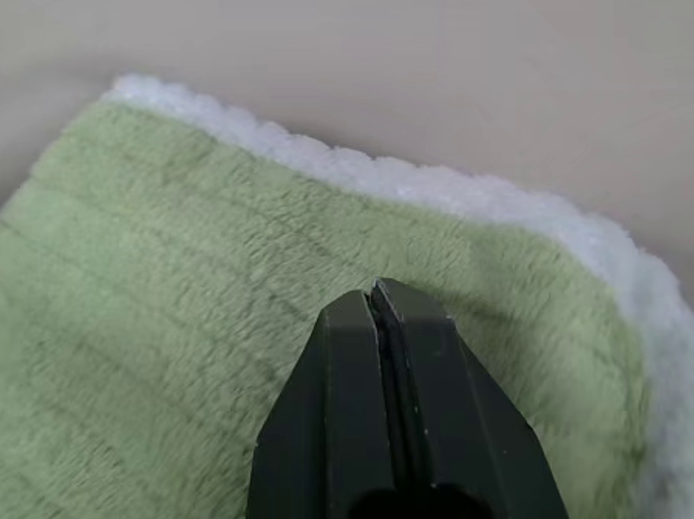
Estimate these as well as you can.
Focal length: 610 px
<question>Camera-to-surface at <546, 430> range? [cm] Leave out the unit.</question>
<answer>8</answer>
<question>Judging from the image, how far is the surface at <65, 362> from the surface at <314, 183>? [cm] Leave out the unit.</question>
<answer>6</answer>
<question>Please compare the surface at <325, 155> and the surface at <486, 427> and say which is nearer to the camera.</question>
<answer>surface at <486, 427></answer>
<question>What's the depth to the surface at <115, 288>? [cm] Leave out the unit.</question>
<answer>12</answer>
